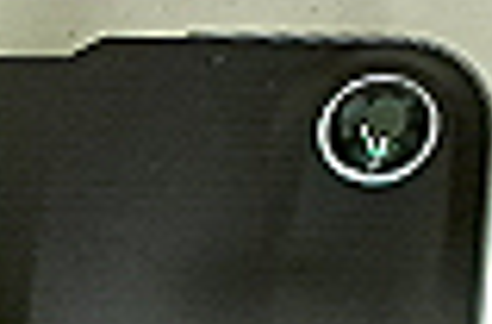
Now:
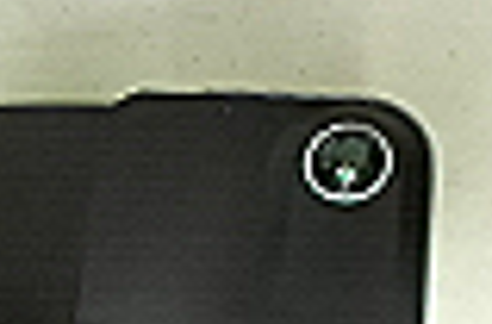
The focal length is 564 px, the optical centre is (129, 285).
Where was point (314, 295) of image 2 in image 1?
[333, 306]
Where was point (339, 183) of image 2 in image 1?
[367, 158]
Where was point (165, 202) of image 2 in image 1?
[137, 183]
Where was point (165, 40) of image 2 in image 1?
out of view
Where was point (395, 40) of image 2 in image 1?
out of view
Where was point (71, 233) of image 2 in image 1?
[24, 221]
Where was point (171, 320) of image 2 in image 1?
out of view
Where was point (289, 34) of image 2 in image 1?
out of view
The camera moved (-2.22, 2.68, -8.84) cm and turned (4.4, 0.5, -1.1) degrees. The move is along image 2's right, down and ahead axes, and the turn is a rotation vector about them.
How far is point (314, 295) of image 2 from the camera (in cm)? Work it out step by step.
Same point in image 1: (333, 306)
Lens distortion: small
Without the rotation = (333, 306) rotated by (-4.4, -0.5, 1.1) degrees = (328, 353)
Parallax in y = 353 - 295 = 58 px
Pixels from centre = 353 - 285 = 68 px
Depth = (focal length * move down - pixels from centre * move ahead) / parallax = (564 * 2.68 - 68 * (-8.84)) / 58 = (1511.52 - (-601.12)) / 58 = 2112.64 / 58 = 36.4 cm
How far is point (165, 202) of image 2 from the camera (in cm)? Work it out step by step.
Same point in image 1: (137, 183)
Lens distortion: small
Without the rotation = (137, 183) rotated by (-4.4, -0.5, 1.1) degrees = (134, 227)
Parallax in x = 134 - 165 = -31 px
Pixels from centre = 134 - 129 = 5 px
Depth = (focal length * move right - pixels from centre * move ahead) / parallax = (564 * (-2.22) - 5 * (-8.84)) / (-31) = (-1252.08 - (-44.2)) / (-31) = -1207.88 / (-31) = 39.0 cm
